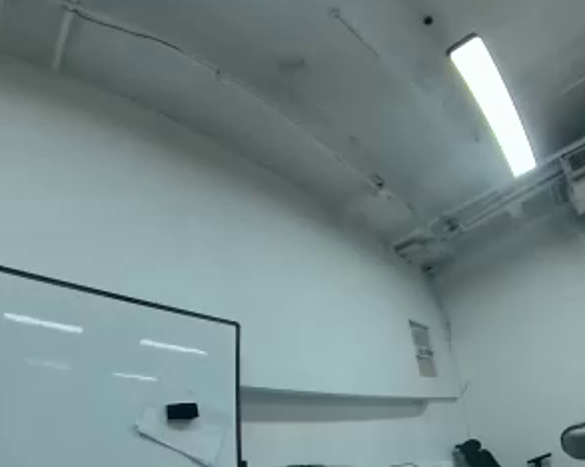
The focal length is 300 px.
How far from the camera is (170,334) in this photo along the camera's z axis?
3.486 feet

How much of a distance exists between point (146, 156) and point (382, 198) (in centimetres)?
192.0

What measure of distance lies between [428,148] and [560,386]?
2.593 m

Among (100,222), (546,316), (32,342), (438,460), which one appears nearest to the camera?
(32,342)

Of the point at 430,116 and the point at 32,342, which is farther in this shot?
the point at 430,116

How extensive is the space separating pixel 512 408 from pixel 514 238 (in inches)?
76.17

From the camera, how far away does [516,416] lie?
85.46 inches

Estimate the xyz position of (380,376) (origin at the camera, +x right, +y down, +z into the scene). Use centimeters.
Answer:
(65.5, 103.2, 197.9)

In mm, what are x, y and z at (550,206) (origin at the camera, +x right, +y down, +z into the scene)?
(2897, -494, 2877)

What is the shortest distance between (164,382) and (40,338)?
443 mm

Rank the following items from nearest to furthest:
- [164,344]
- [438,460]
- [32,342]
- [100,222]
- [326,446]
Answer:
[32,342], [164,344], [100,222], [326,446], [438,460]

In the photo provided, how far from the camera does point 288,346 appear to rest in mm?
1606

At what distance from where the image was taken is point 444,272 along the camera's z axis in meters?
3.591

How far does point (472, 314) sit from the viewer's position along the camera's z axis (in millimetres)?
3063

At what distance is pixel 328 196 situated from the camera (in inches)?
108.67

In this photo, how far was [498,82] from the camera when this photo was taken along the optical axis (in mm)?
1625

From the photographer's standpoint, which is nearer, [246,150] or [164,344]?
[164,344]

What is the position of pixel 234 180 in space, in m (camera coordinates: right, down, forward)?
(-0.397, -0.372, 2.144)

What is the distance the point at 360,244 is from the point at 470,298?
161.3 cm

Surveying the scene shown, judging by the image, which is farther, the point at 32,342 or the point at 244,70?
the point at 244,70

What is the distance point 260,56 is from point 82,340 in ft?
6.477

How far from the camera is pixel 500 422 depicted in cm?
225.4

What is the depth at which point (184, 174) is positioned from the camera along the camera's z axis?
1.862 m
